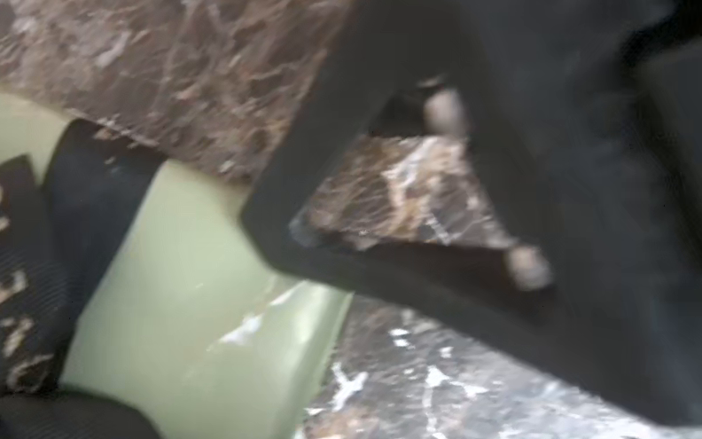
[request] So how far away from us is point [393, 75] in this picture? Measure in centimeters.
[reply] I'd say 7 centimeters.
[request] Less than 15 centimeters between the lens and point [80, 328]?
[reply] Yes
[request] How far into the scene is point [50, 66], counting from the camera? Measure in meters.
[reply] 0.20 meters from the camera.
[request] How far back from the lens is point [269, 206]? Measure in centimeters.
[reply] Depth: 11 centimeters.
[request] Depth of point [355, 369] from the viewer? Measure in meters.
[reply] 0.19 meters or so.
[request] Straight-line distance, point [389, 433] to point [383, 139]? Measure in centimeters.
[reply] They're about 9 centimeters apart.
